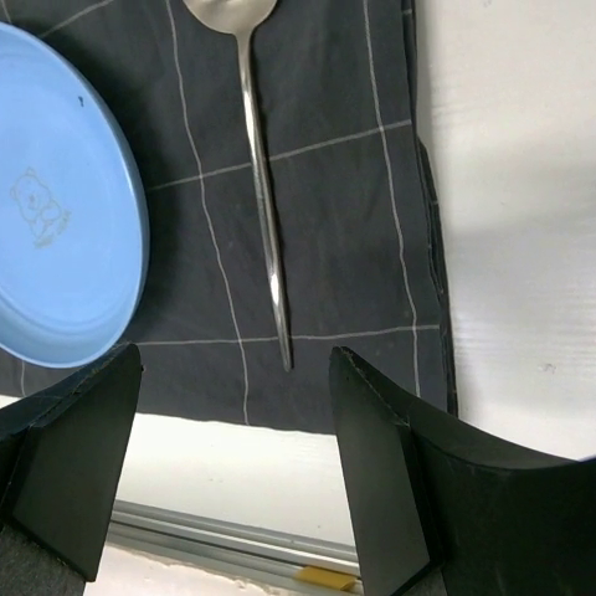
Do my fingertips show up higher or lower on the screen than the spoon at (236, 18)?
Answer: Lower.
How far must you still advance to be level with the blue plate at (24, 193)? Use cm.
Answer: ~16.2 cm.
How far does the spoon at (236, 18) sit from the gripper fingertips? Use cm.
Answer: ~15.0 cm.
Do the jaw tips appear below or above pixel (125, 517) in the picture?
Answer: Above.
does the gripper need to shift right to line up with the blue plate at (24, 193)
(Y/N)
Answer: N.
